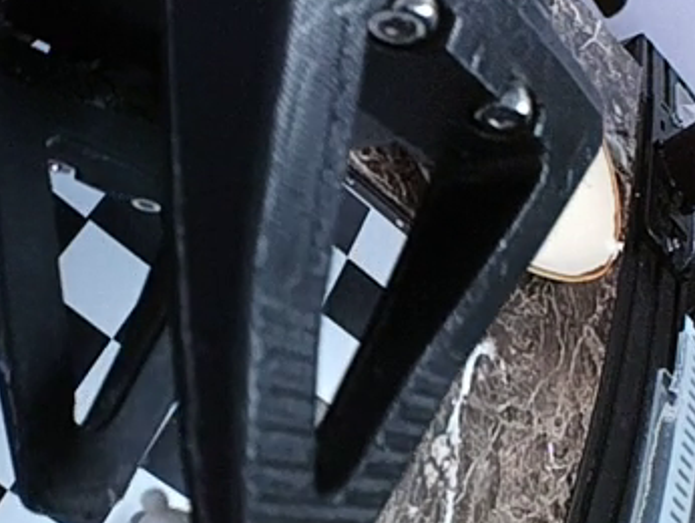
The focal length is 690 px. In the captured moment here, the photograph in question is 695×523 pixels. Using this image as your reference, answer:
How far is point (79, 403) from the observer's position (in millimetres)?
208

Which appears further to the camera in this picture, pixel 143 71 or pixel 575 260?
pixel 575 260

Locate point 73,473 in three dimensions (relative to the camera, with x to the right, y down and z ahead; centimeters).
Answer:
(-4.3, 3.4, 10.0)

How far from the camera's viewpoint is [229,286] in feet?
0.197

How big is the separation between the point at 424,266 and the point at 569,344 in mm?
340

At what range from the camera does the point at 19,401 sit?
0.093 metres

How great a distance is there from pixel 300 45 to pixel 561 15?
1.949 ft

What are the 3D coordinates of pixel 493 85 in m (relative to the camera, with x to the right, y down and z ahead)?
(0.017, -0.020, 0.076)

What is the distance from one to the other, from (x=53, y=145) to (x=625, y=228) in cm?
46.4

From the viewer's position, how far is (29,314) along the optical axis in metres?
0.096

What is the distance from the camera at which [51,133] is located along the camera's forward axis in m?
0.102

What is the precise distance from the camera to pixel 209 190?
60 millimetres

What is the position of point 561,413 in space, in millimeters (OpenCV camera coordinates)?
(123, 85, 375)

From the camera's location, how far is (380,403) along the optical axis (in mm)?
78

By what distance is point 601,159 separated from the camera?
1.501 ft

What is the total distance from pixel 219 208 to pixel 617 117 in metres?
0.569

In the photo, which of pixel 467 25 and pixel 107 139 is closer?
pixel 467 25

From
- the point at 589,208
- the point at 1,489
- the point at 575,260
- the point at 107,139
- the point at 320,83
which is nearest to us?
the point at 320,83

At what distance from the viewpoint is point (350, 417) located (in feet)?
0.258

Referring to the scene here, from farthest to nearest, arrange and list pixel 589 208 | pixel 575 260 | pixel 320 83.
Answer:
pixel 589 208, pixel 575 260, pixel 320 83

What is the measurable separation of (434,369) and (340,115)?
35 millimetres

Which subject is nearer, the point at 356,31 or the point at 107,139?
the point at 356,31

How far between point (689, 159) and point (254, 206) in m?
0.565
